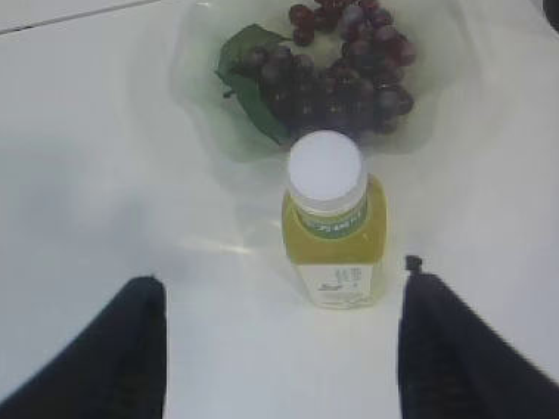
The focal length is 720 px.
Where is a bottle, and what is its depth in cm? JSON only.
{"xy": [334, 204], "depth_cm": 35.5}
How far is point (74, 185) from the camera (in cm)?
60.5
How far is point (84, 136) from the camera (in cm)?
62.3
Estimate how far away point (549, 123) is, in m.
0.566
